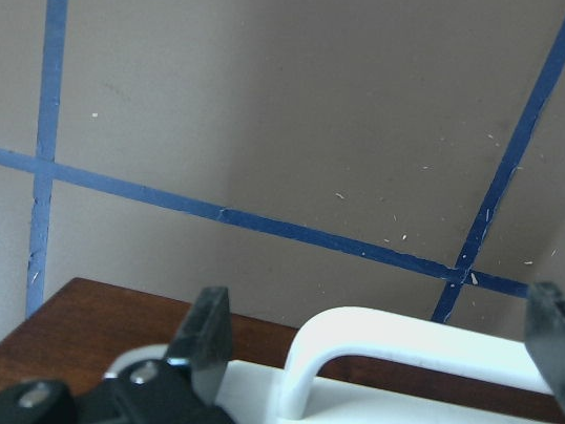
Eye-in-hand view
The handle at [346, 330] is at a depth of 6 inches.
